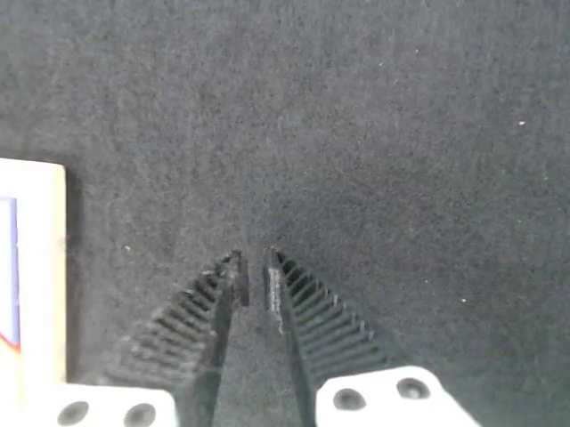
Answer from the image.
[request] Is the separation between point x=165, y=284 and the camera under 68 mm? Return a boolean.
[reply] False
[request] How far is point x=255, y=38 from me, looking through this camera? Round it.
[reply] Roughly 12 cm from the viewpoint.
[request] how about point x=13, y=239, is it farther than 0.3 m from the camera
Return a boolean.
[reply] False
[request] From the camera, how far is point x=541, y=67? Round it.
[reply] Around 13 cm.
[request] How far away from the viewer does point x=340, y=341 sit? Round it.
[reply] I'd say 9 cm.
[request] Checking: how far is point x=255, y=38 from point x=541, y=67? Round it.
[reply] Roughly 9 cm in a straight line.
